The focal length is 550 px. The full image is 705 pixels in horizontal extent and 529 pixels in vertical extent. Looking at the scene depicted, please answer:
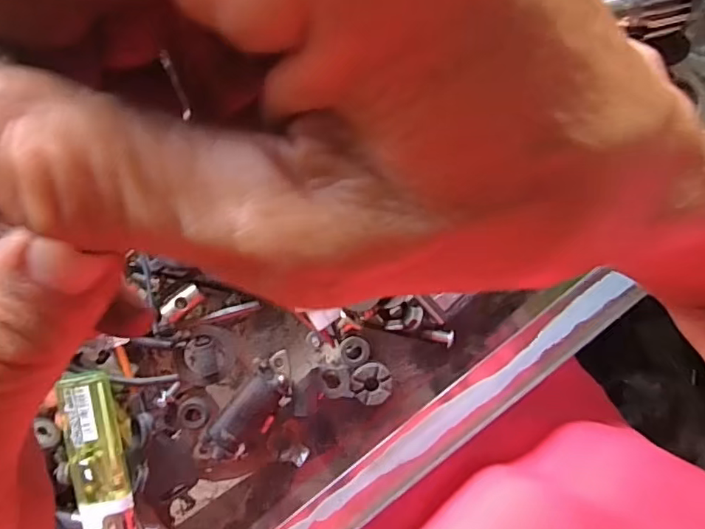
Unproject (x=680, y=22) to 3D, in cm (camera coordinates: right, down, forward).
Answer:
(16.3, -12.0, 27.2)

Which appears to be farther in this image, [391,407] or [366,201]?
[391,407]

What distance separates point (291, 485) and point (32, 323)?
0.23 meters

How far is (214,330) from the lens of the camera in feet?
0.94

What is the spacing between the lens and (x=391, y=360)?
0.30 metres

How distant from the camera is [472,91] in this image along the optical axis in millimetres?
61

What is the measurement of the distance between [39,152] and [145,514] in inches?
10.63

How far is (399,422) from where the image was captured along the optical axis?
304mm

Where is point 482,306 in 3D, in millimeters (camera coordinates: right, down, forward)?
(71, 23, 301)

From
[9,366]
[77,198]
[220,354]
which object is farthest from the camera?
[220,354]

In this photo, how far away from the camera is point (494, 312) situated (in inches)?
11.93

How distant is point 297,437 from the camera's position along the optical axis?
0.29m

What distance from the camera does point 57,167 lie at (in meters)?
0.07

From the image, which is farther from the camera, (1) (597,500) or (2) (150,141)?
(1) (597,500)

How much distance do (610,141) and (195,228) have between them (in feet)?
0.19

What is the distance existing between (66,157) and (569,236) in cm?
7.1

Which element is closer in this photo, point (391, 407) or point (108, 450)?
point (108, 450)

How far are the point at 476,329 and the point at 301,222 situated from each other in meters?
0.24

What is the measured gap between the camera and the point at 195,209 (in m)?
0.07

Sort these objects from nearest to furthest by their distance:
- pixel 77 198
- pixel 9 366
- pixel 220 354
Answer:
pixel 77 198, pixel 9 366, pixel 220 354

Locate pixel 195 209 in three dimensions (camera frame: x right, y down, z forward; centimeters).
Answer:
(-2.0, -0.7, 7.1)

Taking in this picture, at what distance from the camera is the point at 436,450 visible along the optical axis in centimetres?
30.9
